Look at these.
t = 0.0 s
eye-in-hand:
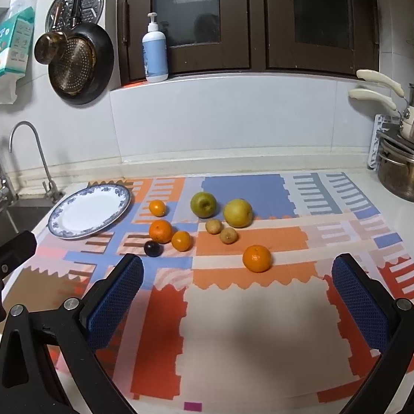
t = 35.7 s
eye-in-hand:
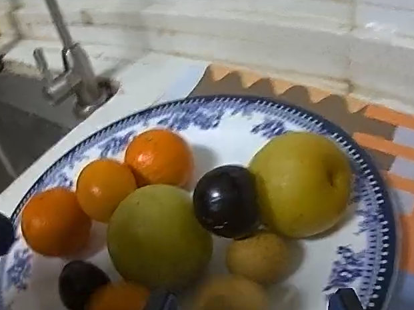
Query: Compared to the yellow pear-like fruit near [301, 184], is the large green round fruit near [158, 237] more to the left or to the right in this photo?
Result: Left
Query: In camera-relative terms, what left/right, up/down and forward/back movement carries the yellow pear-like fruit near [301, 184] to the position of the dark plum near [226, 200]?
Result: 3.0 cm left, 0.7 cm down, 0.7 cm back
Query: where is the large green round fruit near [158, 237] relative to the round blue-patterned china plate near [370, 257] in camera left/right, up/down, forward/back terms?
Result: 8.9 cm left, 1.0 cm up, 0.9 cm back
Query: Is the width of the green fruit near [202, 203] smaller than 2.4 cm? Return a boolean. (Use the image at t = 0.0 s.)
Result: False
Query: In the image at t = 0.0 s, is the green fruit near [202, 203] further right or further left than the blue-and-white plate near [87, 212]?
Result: Right
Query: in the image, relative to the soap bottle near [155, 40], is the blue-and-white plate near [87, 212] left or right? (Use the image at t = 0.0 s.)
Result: Left
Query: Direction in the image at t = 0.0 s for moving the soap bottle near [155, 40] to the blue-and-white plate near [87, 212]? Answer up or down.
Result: Down
